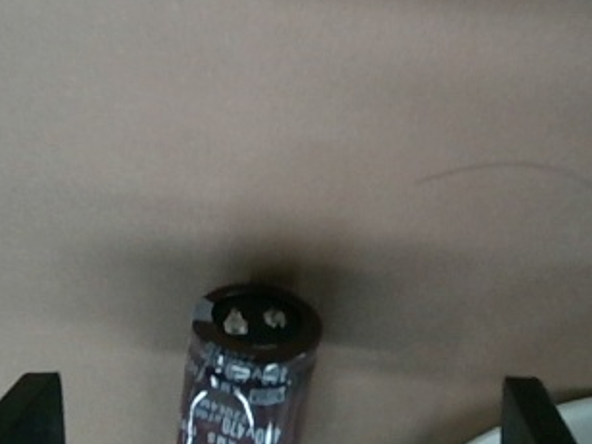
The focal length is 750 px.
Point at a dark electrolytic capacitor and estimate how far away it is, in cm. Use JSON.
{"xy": [256, 333], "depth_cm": 16.7}
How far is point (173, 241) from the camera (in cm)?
18.2
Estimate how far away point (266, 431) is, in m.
0.17
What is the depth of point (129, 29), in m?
0.17
